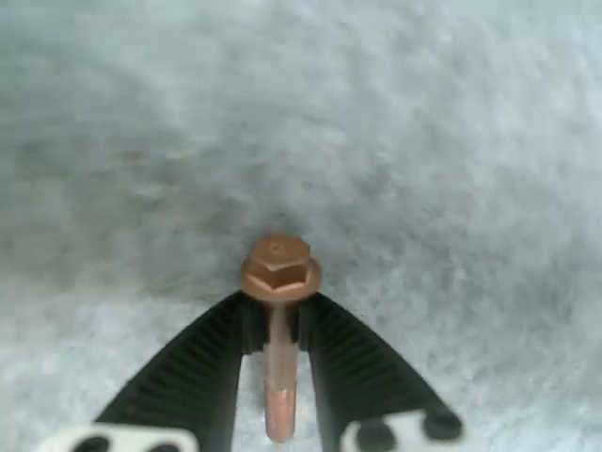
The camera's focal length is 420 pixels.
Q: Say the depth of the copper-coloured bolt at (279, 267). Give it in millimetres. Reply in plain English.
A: From where the picture was taken, the copper-coloured bolt at (279, 267) is about 109 millimetres away.
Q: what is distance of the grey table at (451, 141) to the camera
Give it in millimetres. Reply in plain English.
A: The distance between the lens and the grey table at (451, 141) is 113 millimetres.
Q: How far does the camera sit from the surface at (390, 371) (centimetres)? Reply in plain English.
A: Seen from the camera, the surface at (390, 371) lies at a depth of 9.1 centimetres.
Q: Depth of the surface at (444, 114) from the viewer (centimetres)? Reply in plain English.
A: The surface at (444, 114) lies at roughly 11.0 centimetres from the camera.
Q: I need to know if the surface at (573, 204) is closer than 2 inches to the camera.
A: No.
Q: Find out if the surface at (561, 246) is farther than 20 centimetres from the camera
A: No.
